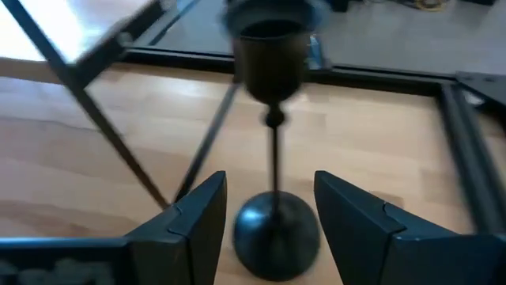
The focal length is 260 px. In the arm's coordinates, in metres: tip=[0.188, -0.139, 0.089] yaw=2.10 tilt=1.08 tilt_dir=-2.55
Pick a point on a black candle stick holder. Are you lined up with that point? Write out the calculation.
Black candle stick holder: pixel (271, 47)
Spot straight below the gripper: (281, 258)
Gap right in the image ≈ 0.001 m
Gap up in the image ≈ 0.011 m
Image right, in the arm's axes = (cos(yaw), sin(yaw)) = (cos(2.10), sin(2.10)) = (-0.505, 0.863)
Image up, in the arm's axes = (-sin(yaw), cos(yaw)) = (-0.863, -0.505)
Move = gap right × image right + gap up × image up = 0.001 × (-0.505, 0.863) + 0.011 × (-0.863, -0.505) = (-0.010, -0.005) m
New position = tip + move = (0.188, -0.139) + (-0.010, -0.005) = (0.178, -0.144) m
Distance to move = √((-0.010)² + (-0.005)²) = 0.011 m
Lined up (within 0.02 m)? 0.011 < 0.02, so yes
